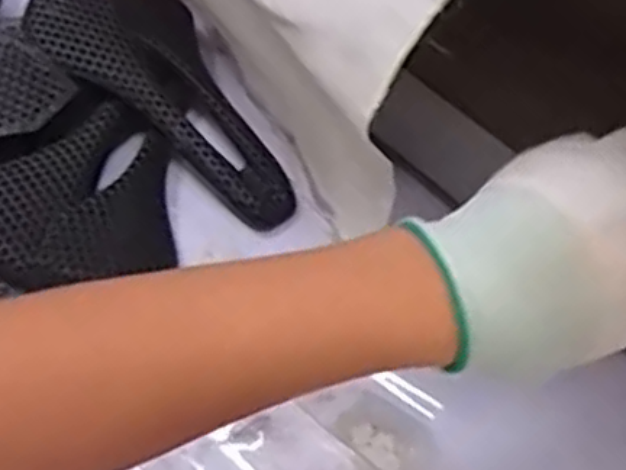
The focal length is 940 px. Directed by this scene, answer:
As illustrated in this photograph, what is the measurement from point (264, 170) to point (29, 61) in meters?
0.162

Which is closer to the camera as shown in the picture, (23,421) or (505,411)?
(23,421)

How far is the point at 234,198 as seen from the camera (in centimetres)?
57.9

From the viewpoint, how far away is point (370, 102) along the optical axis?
0.433m

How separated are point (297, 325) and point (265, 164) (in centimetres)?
26.4

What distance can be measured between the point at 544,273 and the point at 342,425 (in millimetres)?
182

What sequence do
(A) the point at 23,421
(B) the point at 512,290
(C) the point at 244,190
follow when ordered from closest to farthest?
(A) the point at 23,421, (B) the point at 512,290, (C) the point at 244,190

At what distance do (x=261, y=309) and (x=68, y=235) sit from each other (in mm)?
220

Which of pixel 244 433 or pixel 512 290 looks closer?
pixel 512 290

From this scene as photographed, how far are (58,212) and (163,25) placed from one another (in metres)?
0.175

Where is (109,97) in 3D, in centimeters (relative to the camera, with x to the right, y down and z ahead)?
(-13.2, -8.8, 61.6)

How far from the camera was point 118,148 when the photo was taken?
0.605 metres

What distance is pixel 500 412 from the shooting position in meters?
0.513

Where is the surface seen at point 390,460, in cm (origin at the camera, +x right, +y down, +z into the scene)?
(4.2, 12.1, 50.1)

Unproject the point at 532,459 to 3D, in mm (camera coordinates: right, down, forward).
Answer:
(116, 119, 495)

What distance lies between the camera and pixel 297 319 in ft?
1.184

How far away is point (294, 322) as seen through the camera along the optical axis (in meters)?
0.360

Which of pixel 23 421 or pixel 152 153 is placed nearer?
pixel 23 421

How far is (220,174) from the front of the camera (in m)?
0.584

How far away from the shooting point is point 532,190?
39.9 centimetres

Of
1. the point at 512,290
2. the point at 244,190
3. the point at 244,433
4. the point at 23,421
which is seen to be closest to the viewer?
the point at 23,421

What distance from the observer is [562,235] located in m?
0.376

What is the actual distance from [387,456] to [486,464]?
5.2cm
